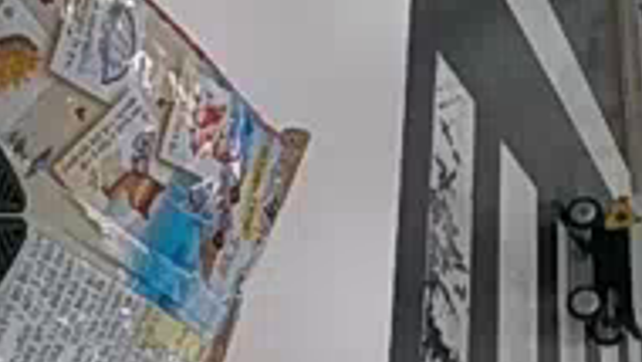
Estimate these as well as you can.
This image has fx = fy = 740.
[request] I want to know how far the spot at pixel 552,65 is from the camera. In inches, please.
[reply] Roughly 177.3in
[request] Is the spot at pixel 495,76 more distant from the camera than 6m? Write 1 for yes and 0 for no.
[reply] 0
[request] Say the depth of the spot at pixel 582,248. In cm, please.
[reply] Roughly 458.2cm
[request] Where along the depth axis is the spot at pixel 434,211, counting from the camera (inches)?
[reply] Roughly 102.8in
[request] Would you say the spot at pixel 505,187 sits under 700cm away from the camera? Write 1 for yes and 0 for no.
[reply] 1
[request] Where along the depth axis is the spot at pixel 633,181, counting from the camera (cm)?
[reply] Roughly 654.4cm
